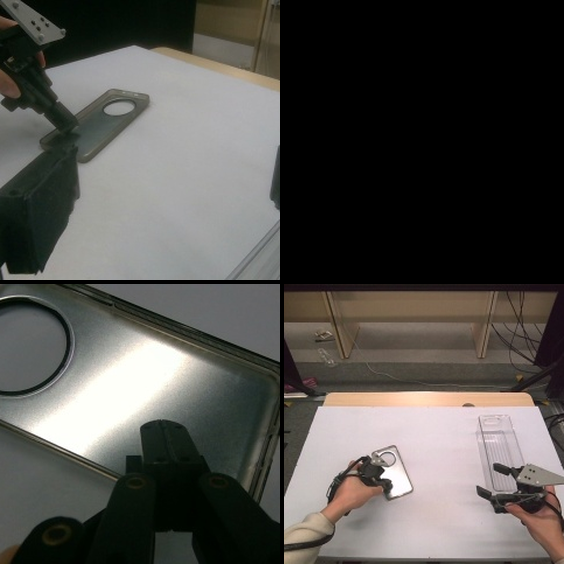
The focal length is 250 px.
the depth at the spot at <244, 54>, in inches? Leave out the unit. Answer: 87.4
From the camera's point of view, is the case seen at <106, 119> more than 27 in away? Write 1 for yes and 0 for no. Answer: 0
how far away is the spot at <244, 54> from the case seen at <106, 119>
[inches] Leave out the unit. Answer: 87.4
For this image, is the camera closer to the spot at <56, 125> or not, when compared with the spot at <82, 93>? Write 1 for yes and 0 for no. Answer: 1
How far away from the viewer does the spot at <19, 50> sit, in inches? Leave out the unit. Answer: 10.7
